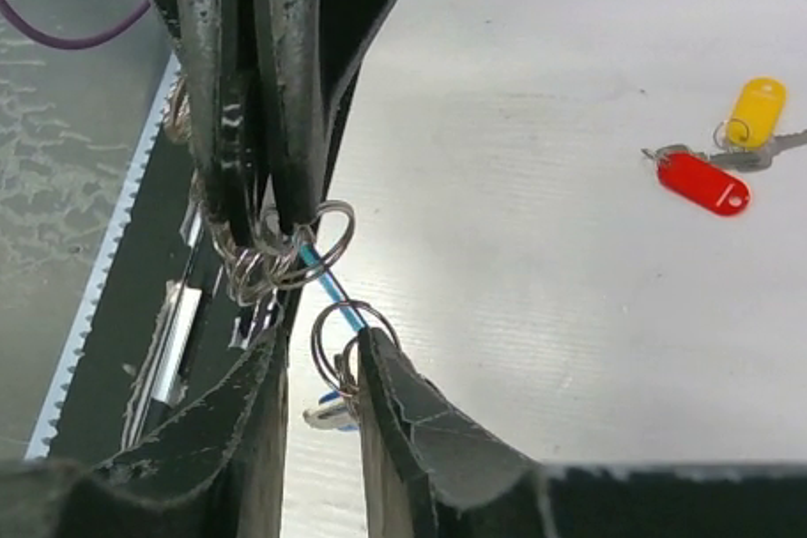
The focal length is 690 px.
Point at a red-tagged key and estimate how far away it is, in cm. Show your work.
Pixel: (689, 176)
Opposite edges: (659, 160), (746, 206)
Size in the image = √((746 - 659)² + (206 - 160)²) = 98 px
Actual size ≈ 5.0 cm
Distance = focal length × actual size / size in the image = 690 × 5.0 / 98 = 35.2 cm
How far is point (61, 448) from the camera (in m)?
0.397
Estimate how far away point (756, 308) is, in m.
0.343
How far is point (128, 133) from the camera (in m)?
0.479
